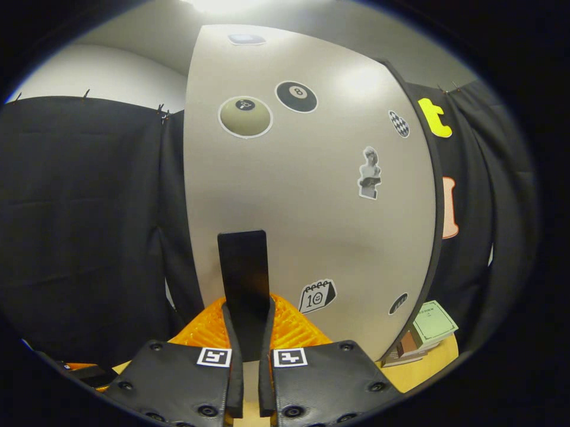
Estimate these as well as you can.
The handle at (243, 279) and the spot at (348, 171): how much farther off is the second one, in mm?
Answer: 64
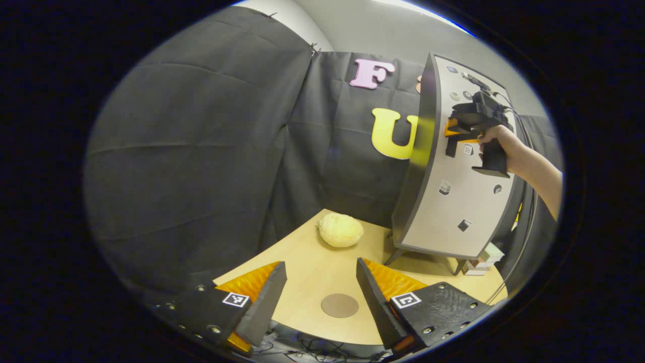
The round brown coaster at (339, 305) and the spot at (425, 83): how much farther off is the second one, in mm?
Answer: 138
